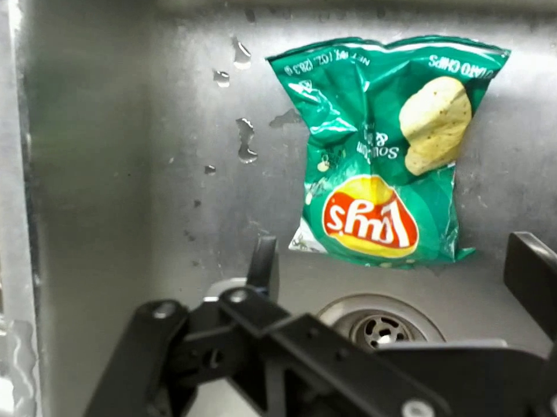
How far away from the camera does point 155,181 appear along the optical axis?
329 millimetres

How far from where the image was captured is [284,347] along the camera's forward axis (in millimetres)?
89

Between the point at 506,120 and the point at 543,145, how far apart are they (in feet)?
0.088

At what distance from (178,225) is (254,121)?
0.104 meters

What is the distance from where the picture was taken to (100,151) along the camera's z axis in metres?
0.271

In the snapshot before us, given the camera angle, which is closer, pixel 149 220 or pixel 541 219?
pixel 541 219

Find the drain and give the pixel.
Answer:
(381, 324)

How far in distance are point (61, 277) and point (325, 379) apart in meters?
0.228

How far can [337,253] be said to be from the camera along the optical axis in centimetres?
27.4

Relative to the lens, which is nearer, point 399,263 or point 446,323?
point 399,263

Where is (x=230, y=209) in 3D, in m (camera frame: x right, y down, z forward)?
(-0.036, 0.001, 0.330)

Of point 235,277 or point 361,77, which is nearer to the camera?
point 361,77

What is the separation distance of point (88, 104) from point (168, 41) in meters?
0.081

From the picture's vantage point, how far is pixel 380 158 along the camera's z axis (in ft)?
0.756

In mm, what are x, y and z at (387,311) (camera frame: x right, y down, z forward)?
(81, 77, 310)

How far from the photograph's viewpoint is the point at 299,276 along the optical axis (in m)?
0.326

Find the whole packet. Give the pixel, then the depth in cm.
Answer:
[366,156], 23.1 cm

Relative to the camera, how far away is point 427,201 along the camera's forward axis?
0.805ft

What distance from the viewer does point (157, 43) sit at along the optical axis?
30.1 centimetres
